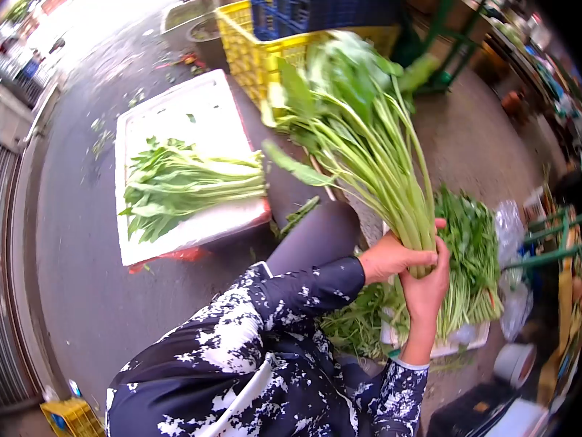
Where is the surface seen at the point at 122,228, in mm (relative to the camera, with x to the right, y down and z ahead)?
(-491, 23, 518)

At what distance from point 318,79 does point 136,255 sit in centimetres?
59.6

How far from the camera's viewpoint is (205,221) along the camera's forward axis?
55.3 centimetres

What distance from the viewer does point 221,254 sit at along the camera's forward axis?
876 mm

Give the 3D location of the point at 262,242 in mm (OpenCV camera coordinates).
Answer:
(-118, 102, 931)

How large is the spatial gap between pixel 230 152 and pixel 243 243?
44.8cm

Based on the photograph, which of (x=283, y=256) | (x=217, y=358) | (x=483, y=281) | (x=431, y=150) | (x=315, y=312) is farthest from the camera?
(x=431, y=150)

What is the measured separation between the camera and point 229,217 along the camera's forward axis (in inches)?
21.79

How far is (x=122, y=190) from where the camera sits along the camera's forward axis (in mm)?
547

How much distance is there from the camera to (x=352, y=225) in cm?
42.3

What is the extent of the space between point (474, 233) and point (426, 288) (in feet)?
1.623

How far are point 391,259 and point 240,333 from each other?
21.9cm

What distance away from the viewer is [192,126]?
63.3 centimetres

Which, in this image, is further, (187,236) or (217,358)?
(187,236)

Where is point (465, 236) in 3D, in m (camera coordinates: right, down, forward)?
(0.577, 0.049, 0.571)

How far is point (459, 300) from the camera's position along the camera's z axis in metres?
0.535

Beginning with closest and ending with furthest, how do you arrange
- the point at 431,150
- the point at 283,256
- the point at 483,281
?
the point at 283,256, the point at 483,281, the point at 431,150

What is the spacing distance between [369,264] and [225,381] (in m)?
0.240

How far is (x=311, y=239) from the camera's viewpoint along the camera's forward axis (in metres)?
0.404

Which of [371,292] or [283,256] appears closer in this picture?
[283,256]

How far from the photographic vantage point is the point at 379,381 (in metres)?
0.354

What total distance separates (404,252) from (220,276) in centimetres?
77.2
